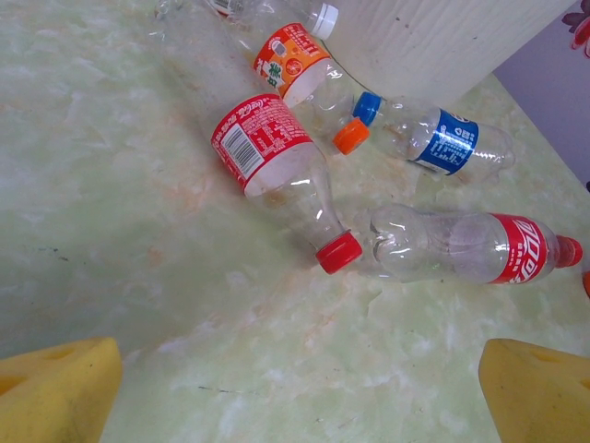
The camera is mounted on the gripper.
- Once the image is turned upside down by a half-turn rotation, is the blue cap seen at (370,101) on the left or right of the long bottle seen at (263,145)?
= left
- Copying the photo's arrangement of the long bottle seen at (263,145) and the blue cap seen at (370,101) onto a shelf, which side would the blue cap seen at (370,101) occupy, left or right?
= right
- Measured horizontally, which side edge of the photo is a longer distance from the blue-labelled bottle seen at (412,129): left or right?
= left
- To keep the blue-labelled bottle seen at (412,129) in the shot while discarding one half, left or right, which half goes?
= left
